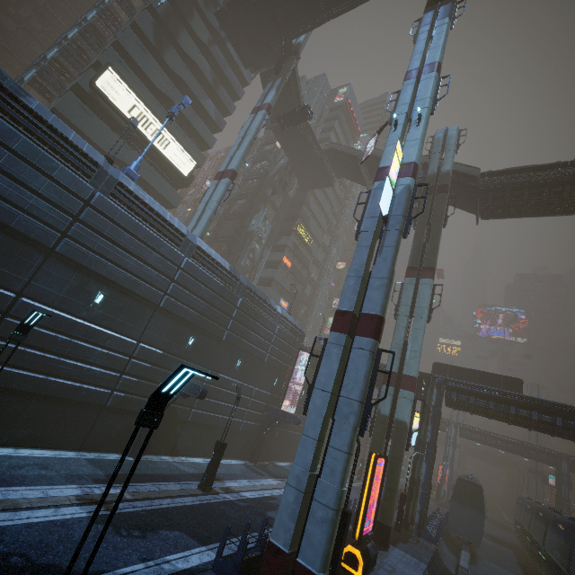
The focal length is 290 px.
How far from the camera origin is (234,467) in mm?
22078

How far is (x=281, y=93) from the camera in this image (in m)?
36.6

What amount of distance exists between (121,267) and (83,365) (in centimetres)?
532

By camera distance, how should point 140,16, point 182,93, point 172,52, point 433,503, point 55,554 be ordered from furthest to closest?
point 433,503 > point 182,93 > point 172,52 > point 140,16 > point 55,554

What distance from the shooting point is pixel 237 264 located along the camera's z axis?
38.2 m

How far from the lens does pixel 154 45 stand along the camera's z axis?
2778 cm

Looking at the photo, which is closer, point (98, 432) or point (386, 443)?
point (98, 432)

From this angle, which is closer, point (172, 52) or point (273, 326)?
point (273, 326)

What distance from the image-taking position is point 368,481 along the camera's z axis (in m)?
13.7

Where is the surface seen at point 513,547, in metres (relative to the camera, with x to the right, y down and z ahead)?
(28.69, 33.02, 36.50)

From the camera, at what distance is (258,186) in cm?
4256

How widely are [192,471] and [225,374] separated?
6.80 meters

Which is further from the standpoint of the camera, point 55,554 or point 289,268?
point 289,268

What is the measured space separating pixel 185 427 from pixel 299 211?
35.8m

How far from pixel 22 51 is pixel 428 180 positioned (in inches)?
2191

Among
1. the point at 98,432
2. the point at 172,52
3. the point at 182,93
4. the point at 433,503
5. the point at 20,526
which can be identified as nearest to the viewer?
the point at 20,526

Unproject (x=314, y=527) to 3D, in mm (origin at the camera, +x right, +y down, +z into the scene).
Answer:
(895, 8111, 9703)

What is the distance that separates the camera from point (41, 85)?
26.4 meters

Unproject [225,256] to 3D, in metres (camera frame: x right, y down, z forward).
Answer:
(-8.21, -4.14, 38.38)

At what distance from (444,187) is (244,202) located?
2816 centimetres

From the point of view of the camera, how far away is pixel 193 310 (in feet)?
65.4

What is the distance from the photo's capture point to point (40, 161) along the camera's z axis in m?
12.6

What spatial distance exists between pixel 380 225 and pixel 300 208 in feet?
109
